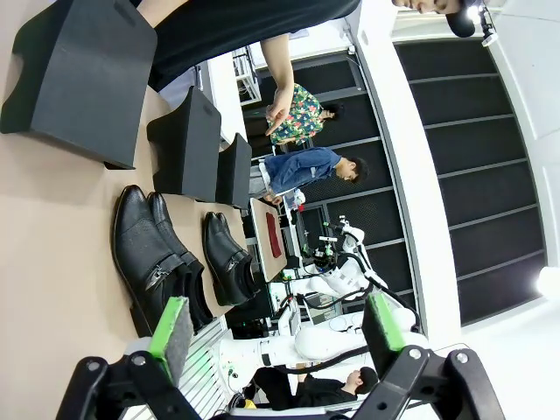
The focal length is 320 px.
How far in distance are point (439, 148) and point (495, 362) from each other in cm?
343.4

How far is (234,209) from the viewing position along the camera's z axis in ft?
4.07

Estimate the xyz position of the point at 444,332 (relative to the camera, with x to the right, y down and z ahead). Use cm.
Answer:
(264.2, 188.1, 439.2)

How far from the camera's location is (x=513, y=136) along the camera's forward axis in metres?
4.54

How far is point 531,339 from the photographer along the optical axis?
335.1 centimetres

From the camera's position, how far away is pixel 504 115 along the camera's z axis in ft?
15.03

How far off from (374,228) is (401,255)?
2.053 feet

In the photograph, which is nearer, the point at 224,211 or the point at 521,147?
the point at 224,211

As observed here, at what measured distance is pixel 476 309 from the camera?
4.43 meters

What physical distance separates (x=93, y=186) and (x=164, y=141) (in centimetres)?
24.9

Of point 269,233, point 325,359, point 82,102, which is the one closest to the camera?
point 82,102

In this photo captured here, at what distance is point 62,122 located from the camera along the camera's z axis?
11.46 inches

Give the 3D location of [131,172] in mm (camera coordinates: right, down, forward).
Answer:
(-276, -79, 547)

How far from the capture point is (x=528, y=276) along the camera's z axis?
4.34 m

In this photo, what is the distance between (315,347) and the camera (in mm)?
999

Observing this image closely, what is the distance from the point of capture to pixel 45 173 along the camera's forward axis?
1.063 feet

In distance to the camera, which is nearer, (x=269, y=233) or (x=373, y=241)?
(x=269, y=233)

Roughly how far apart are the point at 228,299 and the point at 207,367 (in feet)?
1.05

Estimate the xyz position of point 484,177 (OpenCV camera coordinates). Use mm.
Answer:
(3468, -639, 4582)

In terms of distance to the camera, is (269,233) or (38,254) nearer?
(38,254)

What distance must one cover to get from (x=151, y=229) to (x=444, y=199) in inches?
199.09

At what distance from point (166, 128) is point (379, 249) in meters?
4.65

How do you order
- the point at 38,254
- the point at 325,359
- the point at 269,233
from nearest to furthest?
the point at 38,254 < the point at 325,359 < the point at 269,233
